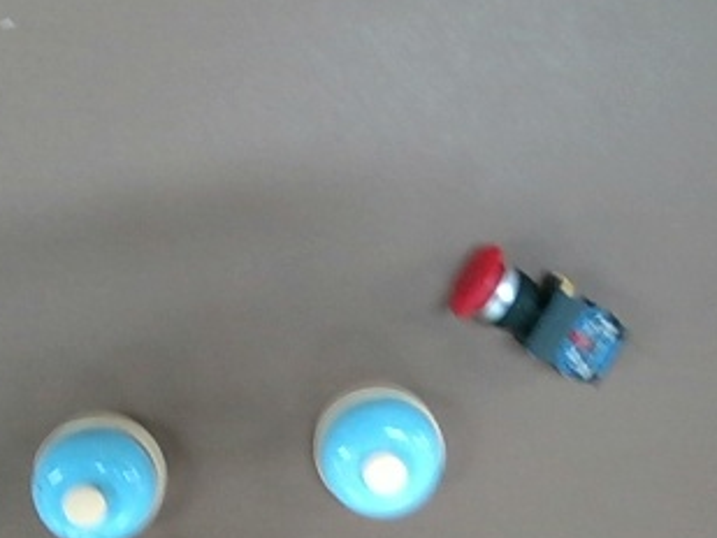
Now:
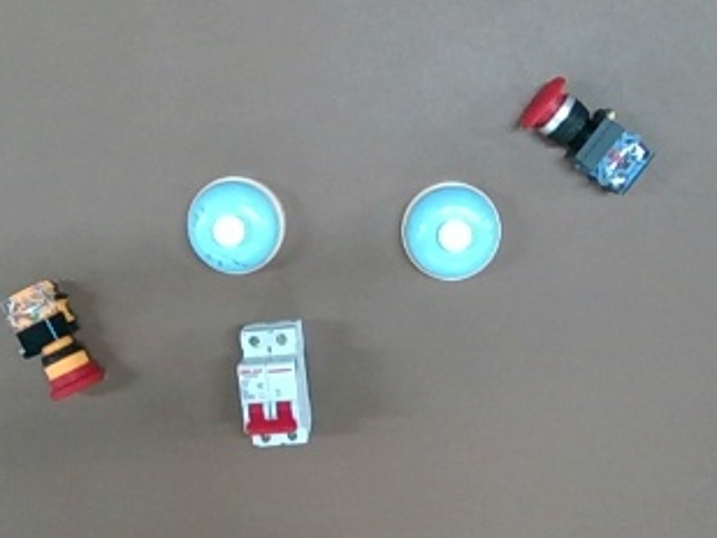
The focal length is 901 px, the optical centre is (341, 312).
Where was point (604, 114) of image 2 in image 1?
[555, 284]
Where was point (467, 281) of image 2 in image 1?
[408, 516]
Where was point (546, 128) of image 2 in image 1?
[486, 313]
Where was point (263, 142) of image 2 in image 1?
[120, 367]
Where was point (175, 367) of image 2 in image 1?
out of view
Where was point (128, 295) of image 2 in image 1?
out of view
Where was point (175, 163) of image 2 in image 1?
[8, 408]
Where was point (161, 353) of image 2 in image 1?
out of view
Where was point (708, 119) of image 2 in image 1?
[687, 266]
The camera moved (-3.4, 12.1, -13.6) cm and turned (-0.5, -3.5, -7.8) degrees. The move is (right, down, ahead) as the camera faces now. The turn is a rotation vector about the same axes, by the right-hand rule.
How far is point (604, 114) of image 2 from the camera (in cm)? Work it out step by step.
In image 1: (555, 284)
Lens distortion: small
Without the rotation = (555, 284) rotated by (0.5, 3.5, 7.8) degrees = (616, 309)
Parallax in y = 309 - 114 = 195 px
Pixels from centre = 309 - 312 = -3 px
Depth = (focal length · move down - pixels from centre · move ahead) / parallax = (901 · 12.1 - (-3) · (-13.6)) / 195 = (10902.1 - 40.8) / 195 = 10861.3 / 195 = 55.7 cm
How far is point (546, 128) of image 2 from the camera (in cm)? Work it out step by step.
In image 1: (486, 313)
Lens distortion: small
Without the rotation = (486, 313) rotated by (0.5, 3.5, 7.8) degrees = (542, 329)
Parallax in y = 329 - 128 = 201 px
Pixels from centre = 329 - 312 = 17 px
Depth = (focal length · move down - pixels from centre · move ahead) / parallax = (901 · 12.1 - 17 · (-13.6)) / 201 = (10902.1 - (-231.2)) / 201 = 11133.3 / 201 = 55.4 cm
